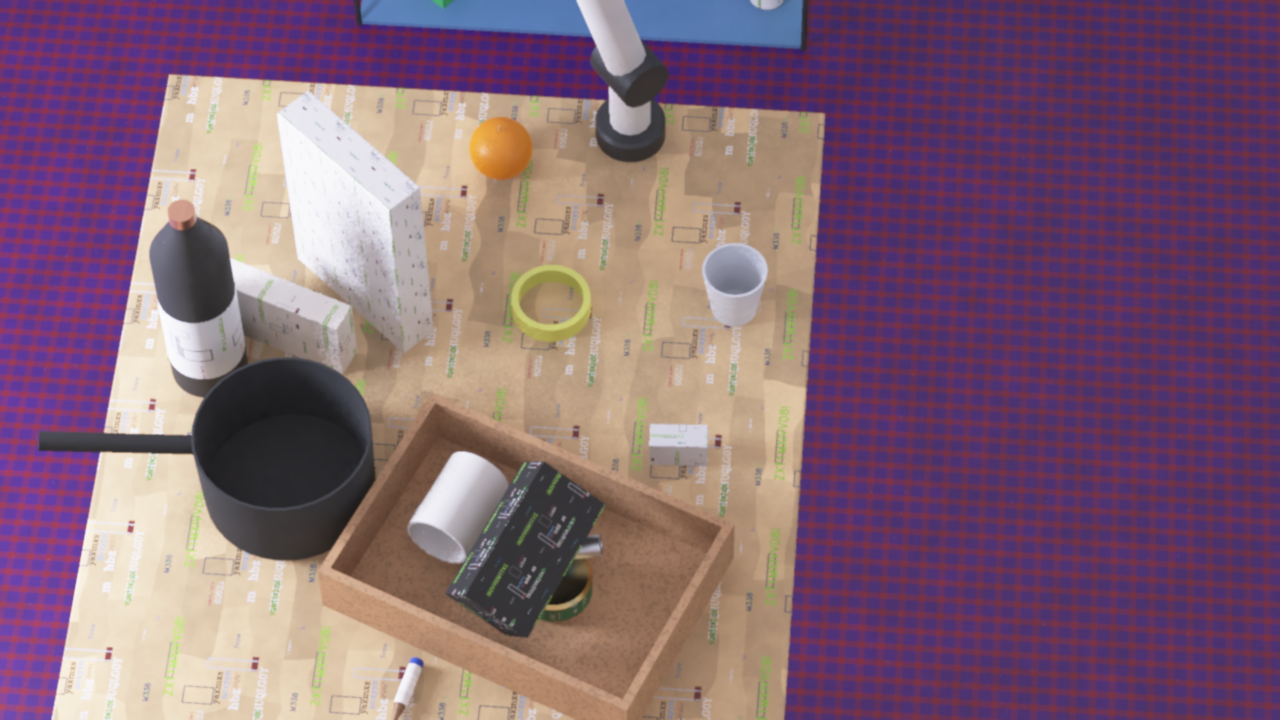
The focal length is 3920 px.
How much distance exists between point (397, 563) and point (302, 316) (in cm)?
30.7

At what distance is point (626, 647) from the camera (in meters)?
4.308

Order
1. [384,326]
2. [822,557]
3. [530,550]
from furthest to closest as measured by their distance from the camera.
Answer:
[822,557], [384,326], [530,550]

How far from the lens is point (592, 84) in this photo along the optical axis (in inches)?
222.62

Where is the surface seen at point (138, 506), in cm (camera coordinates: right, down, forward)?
(-56.5, 16.5, 441.5)

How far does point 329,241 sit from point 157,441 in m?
0.330

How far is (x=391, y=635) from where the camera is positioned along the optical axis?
14.172 ft

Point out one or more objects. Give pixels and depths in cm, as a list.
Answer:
- mug [457,507]: 430.7 cm
- cup [734,282]: 455.5 cm

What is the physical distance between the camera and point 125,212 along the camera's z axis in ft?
18.172

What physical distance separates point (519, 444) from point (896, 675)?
936 mm

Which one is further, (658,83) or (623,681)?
(658,83)

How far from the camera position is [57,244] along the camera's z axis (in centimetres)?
551.0

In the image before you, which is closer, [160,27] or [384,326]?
[384,326]

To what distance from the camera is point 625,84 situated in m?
4.541

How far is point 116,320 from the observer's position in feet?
17.845

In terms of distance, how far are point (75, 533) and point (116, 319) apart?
1.133 feet

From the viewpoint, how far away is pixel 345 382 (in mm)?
4373

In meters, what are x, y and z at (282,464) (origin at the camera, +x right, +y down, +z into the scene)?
(-0.405, 0.118, 4.439)
